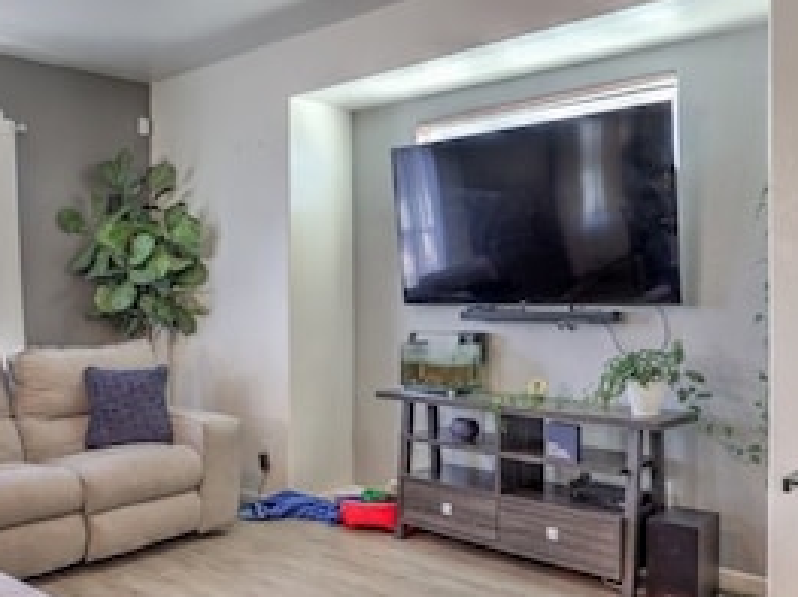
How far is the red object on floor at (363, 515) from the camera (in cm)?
410.2
